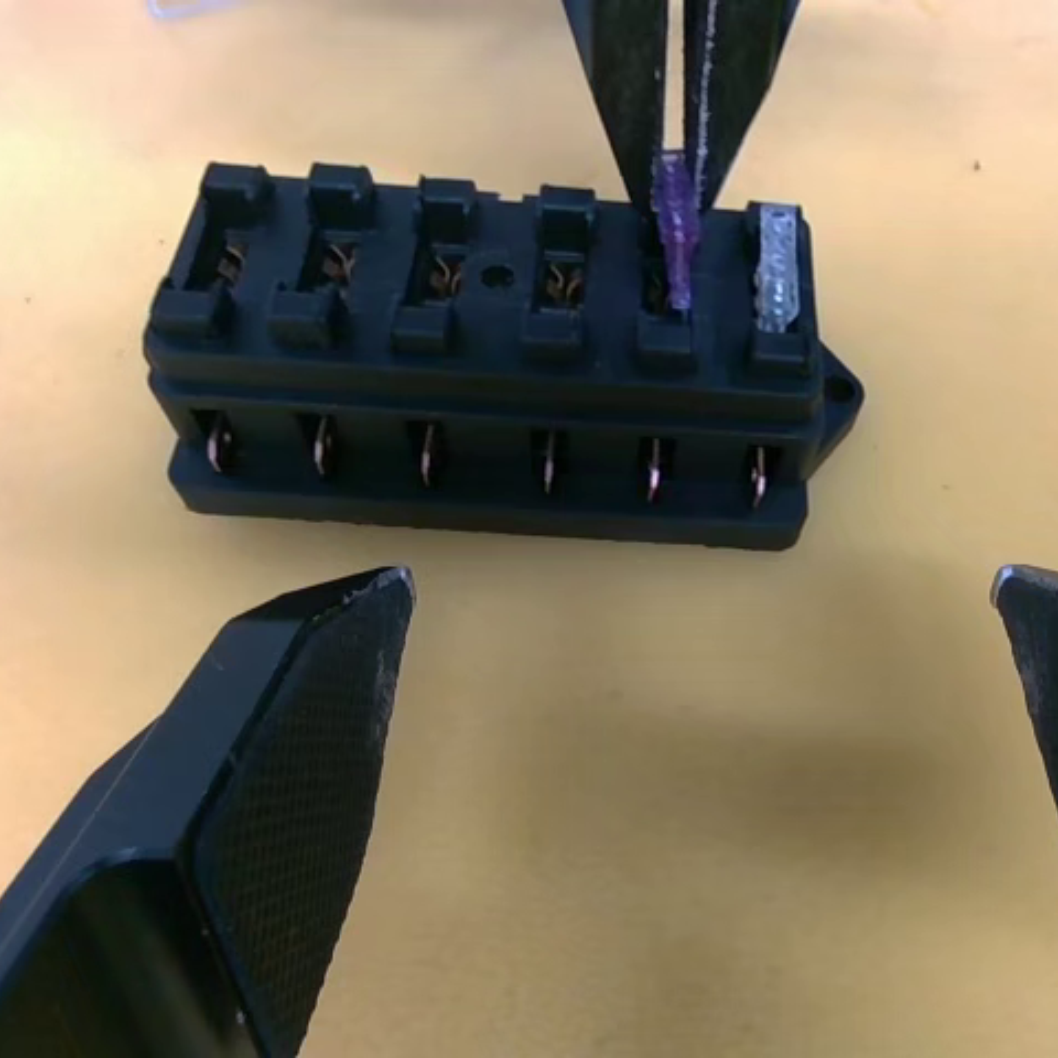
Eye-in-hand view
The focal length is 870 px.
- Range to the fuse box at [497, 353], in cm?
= 11.1
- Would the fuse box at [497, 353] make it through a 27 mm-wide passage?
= No
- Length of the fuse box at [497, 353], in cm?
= 10.0
